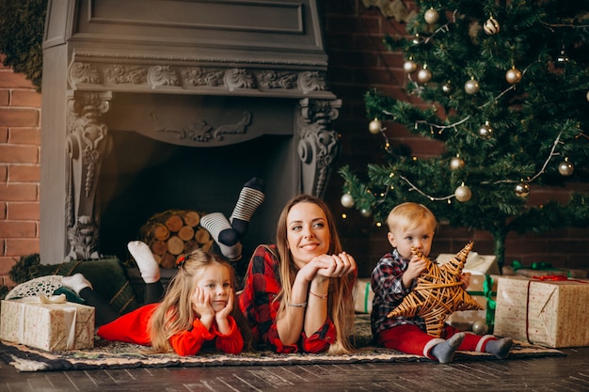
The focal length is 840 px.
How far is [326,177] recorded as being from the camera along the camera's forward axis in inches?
164

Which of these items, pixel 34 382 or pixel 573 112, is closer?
pixel 34 382

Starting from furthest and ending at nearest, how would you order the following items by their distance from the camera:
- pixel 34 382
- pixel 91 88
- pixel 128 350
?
pixel 91 88 → pixel 128 350 → pixel 34 382

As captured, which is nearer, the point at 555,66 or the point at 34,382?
the point at 34,382

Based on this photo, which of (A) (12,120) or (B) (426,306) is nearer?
(B) (426,306)

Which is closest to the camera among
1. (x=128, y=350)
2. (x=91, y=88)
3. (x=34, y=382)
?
(x=34, y=382)

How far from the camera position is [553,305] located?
332 cm

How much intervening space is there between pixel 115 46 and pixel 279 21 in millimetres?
834

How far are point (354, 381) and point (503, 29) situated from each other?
205 centimetres

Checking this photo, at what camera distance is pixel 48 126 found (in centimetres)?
416

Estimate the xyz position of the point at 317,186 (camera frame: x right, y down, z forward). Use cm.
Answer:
(11, -5, 416)

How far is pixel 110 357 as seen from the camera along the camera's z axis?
283 centimetres

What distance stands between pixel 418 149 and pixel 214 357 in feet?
8.13

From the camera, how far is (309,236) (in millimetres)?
2977

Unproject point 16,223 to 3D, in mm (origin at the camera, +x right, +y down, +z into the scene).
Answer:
(-1456, 143, 4379)

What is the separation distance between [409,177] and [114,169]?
151 centimetres

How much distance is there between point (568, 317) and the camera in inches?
132

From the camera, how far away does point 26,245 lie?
14.4ft

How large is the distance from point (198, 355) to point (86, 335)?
0.44 metres

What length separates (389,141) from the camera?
4.91m

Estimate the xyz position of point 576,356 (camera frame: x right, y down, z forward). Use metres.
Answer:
(1.07, 0.61, 3.17)

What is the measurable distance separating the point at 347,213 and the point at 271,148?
0.71 metres

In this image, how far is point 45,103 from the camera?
13.7 feet
